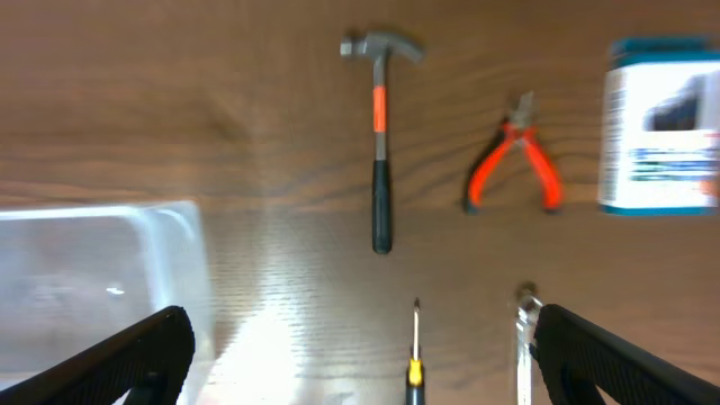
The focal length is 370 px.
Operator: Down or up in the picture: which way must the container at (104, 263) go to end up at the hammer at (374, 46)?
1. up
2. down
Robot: 1.
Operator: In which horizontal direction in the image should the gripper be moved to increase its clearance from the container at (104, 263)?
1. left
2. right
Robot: 2.
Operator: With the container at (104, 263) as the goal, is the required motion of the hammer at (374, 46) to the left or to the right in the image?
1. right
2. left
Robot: 2.
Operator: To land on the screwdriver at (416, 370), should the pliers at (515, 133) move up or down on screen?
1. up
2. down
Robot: 2.
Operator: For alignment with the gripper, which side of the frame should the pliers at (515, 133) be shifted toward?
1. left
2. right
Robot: 1.
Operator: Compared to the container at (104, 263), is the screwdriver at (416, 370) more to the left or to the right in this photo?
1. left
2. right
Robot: 2.
